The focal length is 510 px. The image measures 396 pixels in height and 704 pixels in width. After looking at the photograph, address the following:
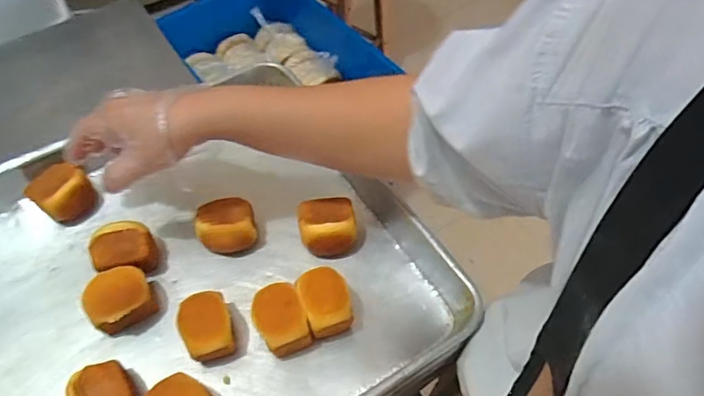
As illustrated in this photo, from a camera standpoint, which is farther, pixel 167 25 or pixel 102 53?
pixel 167 25

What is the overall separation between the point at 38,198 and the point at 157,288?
160 millimetres

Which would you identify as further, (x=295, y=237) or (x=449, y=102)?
(x=295, y=237)

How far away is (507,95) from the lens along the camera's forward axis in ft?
0.974

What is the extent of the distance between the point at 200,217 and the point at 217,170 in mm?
83

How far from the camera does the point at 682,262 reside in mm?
190

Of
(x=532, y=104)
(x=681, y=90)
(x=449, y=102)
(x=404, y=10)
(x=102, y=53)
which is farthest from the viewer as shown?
(x=404, y=10)

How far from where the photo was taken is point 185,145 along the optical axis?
0.434 meters

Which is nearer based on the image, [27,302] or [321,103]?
[321,103]

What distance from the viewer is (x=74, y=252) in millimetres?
528

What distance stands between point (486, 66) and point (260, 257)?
0.306 metres

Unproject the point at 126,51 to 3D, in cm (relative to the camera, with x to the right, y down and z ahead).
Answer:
(-40.7, -26.2, 91.5)

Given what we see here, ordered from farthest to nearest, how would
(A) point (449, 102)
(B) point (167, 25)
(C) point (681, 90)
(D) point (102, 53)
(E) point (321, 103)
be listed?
(B) point (167, 25)
(D) point (102, 53)
(E) point (321, 103)
(A) point (449, 102)
(C) point (681, 90)

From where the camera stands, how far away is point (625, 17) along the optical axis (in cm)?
23.2

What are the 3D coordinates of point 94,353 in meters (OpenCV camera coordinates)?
(-0.246, 0.148, 0.469)

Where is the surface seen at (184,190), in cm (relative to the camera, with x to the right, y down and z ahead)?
(-18.7, -0.8, 56.2)

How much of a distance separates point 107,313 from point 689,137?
1.463ft

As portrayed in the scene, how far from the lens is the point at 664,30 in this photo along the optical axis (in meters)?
0.214

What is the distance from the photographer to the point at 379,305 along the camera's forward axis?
0.494 m

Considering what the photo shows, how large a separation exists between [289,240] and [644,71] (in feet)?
1.245

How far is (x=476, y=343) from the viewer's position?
437 millimetres

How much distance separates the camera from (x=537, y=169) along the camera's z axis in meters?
0.309
